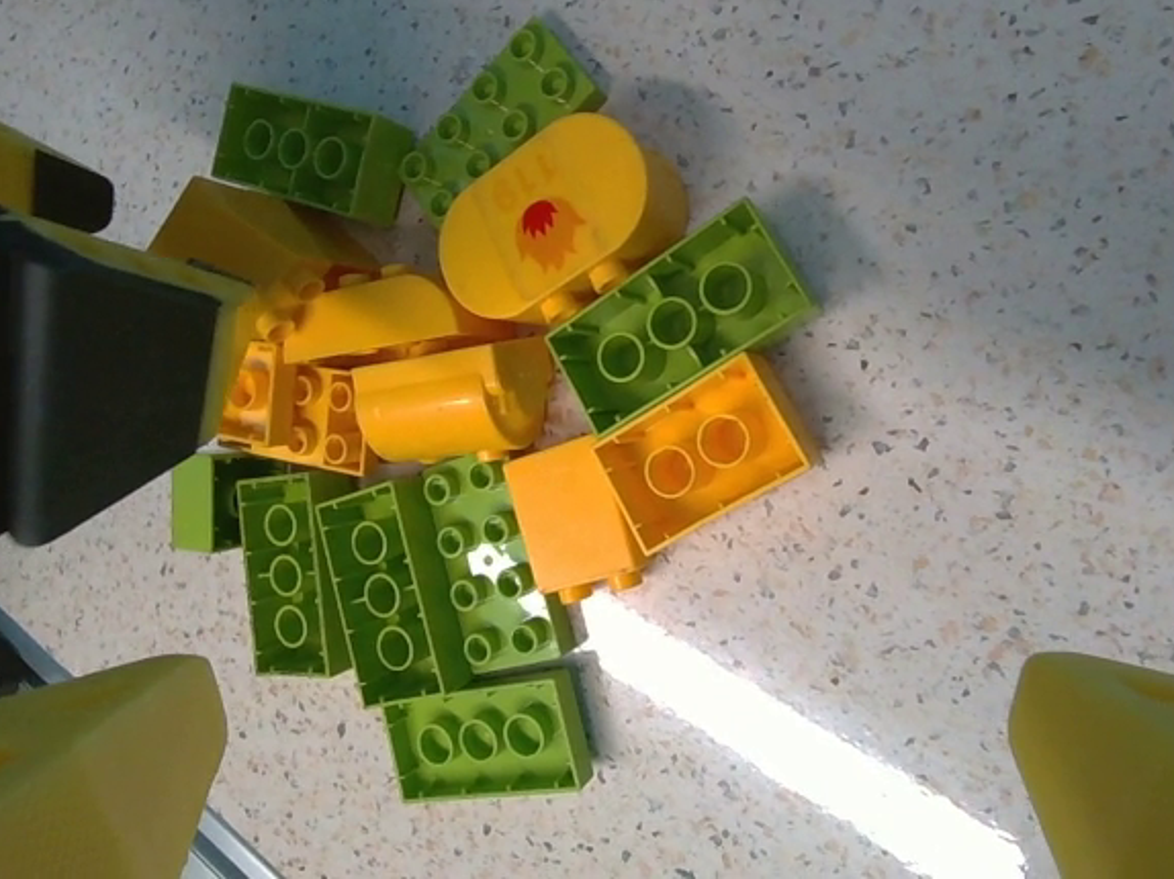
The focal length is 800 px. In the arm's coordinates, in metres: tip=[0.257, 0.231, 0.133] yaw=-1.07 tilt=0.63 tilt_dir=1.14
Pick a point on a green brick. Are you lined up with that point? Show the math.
Green brick: at (328, 158)
Going straight down, the gripper lands at: (806, 541)
Offset right in the image ≈ -0.141 m
Offset up in the image ≈ 0.116 m
Image right, in the arm's axes = (cos(yaw), sin(yaw)) = (cos(-1.07), sin(-1.07)) = (0.480, -0.877)
Image up, in the arm's axes = (-sin(yaw), cos(yaw)) = (0.877, 0.480)
Move = offset right · image right + offset up · image up = -0.141 · (0.480, -0.877) + 0.116 · (0.877, 0.480) = (0.034, 0.179) m
Goal = tip + move = (0.257, 0.231) + (0.034, 0.179) = (0.291, 0.410) m
Distance to move = √(0.034² + 0.179²) = 0.182 m
Lined up (within 0.02 m)? 0.182 ≥ 0.02, so no
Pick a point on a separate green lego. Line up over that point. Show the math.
Separate green lego: at (725, 291)
Going straight down, the gripper lands at: (806, 541)
Offset right in the image ≈ -0.015 m
Offset up in the image ≈ 0.064 m
Image right, in the arm's axes = (cos(yaw), sin(yaw)) = (cos(-1.07), sin(-1.07)) = (0.480, -0.877)
Image up, in the arm's axes = (-sin(yaw), cos(yaw)) = (0.877, 0.480)
Move = offset right · image right + offset up · image up = -0.015 · (0.480, -0.877) + 0.064 · (0.877, 0.480) = (0.049, 0.044) m
Goal = tip + move = (0.257, 0.231) + (0.049, 0.044) = (0.306, 0.275) m
Distance to move = √(0.049² + 0.044²) = 0.066 m
Already lined up (within 0.02 m)? 0.066 ≥ 0.02, so no
